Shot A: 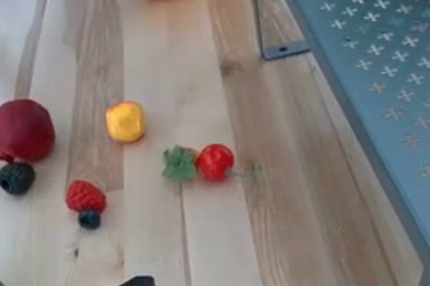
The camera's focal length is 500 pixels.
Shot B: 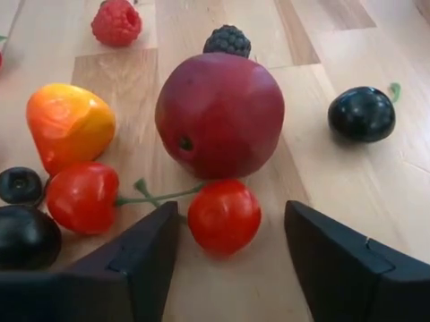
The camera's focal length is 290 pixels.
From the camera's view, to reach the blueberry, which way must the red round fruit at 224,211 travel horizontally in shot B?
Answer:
left
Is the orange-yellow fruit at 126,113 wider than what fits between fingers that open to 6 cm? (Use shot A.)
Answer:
nope
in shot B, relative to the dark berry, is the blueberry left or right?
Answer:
left
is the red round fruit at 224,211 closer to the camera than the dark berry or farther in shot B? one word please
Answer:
closer
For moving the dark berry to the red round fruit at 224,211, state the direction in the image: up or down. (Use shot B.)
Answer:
down
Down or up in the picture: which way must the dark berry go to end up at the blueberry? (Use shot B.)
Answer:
down
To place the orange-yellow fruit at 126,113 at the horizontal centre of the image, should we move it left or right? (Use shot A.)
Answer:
right
